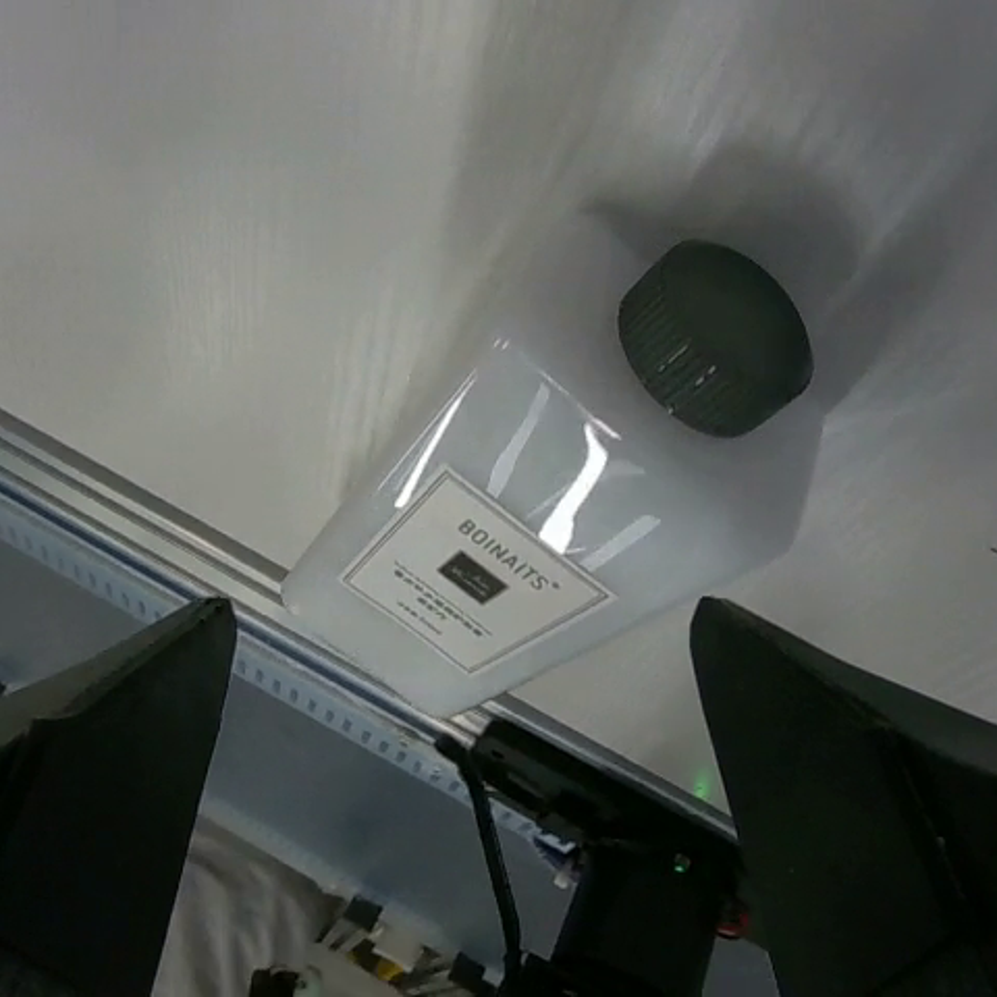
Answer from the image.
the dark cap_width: 3 cm
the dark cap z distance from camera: 13 cm
